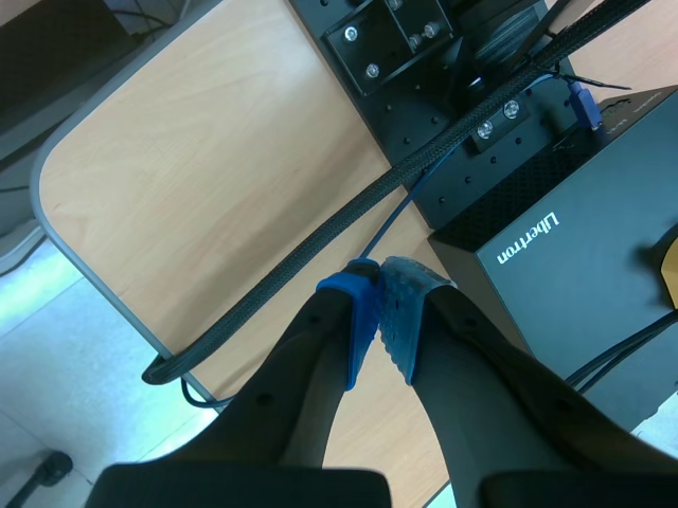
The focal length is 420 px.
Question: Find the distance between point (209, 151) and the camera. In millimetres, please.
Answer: 317mm

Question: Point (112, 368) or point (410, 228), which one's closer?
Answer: Point (410, 228)

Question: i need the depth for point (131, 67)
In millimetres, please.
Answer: 293mm

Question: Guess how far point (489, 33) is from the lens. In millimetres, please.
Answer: 271mm

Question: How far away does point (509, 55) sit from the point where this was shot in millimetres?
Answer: 297mm

